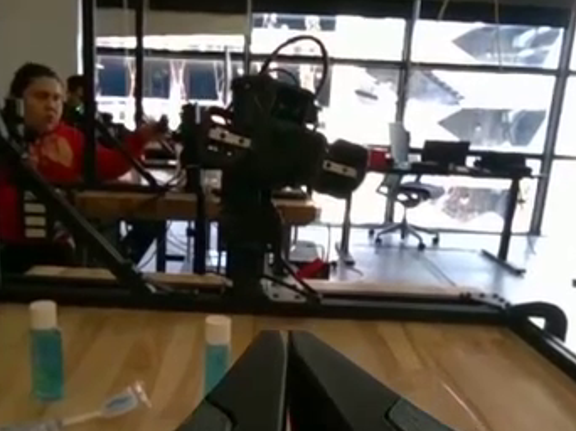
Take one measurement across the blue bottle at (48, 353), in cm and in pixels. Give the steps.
Real size: about 9.3 cm
Endpoints: (48, 302), (48, 401)
Size in pixels = 401 - 302 = 99 px
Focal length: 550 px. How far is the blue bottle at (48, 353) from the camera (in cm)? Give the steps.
Distance from the camera = focal length * real size / size in pixels = 550 * 9.3 / 99 = 51.7 cm
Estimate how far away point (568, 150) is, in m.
4.137
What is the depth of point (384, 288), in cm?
84.3
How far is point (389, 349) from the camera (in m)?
0.652
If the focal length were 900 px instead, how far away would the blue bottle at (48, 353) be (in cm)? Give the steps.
Distance from the camera = focal length * real size / size in pixels = 900 * 9.3 / 99 = 84.5 cm
